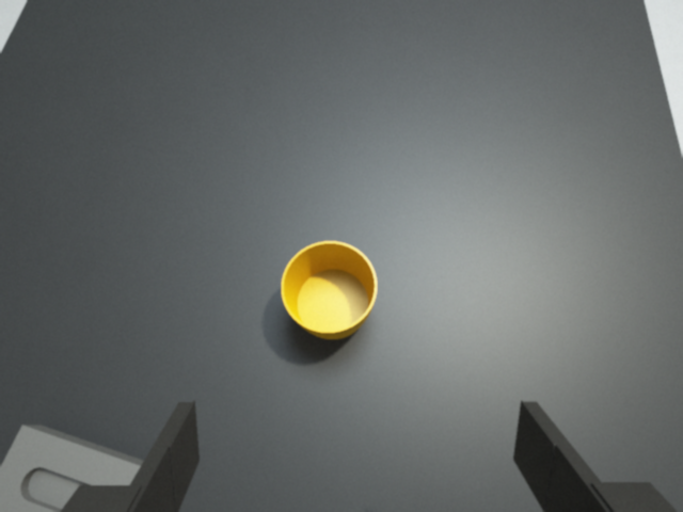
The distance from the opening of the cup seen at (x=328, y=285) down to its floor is 3.6 centimetres.
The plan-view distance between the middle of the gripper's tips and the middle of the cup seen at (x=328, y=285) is 7.9 centimetres.
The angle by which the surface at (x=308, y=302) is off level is 0°.
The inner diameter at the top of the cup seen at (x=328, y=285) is 5.3 centimetres.
